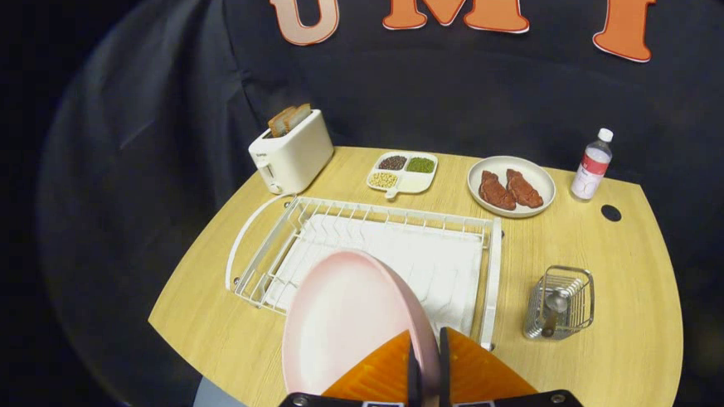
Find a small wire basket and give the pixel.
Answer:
(562, 302)

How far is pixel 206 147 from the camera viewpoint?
3.050 feet

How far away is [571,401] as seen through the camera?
0.136ft

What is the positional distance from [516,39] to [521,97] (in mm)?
166

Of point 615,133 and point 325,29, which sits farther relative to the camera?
point 325,29

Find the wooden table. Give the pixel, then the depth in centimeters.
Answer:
(619, 325), 23.3 centimeters

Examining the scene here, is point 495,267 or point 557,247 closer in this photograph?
point 495,267

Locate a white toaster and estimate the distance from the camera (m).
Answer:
(293,152), 0.585 m

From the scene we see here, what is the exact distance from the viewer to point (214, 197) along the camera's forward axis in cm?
106.8

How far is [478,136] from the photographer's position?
2.117ft

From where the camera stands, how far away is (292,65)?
74.6 cm

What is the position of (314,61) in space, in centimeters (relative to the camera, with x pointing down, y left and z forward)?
(-47.6, 16.7, 70.0)

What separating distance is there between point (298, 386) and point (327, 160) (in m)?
0.633

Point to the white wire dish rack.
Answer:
[386,243]

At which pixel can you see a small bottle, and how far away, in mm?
(593, 163), 378 mm

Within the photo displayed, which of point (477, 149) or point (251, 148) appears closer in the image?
point (251, 148)

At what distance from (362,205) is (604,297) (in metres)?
0.462

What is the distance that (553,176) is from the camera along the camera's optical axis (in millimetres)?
527

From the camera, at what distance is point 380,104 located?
2.361 feet

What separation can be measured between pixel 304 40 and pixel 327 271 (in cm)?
76.3

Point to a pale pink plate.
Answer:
[342,321]

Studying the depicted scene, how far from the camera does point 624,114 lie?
374mm

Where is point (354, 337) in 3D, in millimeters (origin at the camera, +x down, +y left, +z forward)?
(121, 12, 194)
